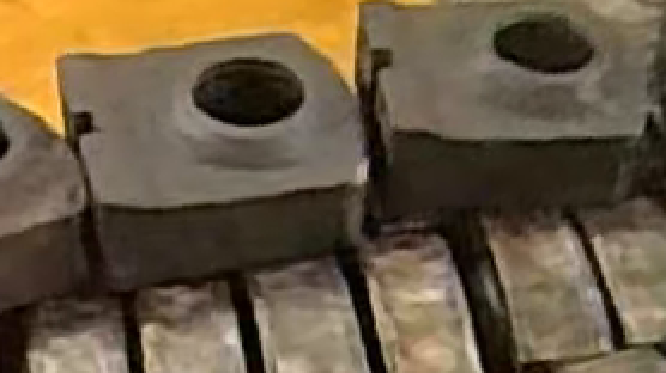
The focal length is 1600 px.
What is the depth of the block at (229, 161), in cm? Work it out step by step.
Opposite edges: (84, 175), (364, 130)
Real size ≈ 19.4 cm
Size in the image = √((364 - 84)² + (175 - 130)²) = 284 px
Depth = focal length · real size / size in the image = 1600 · 19.4 / 284 = 109.3 cm
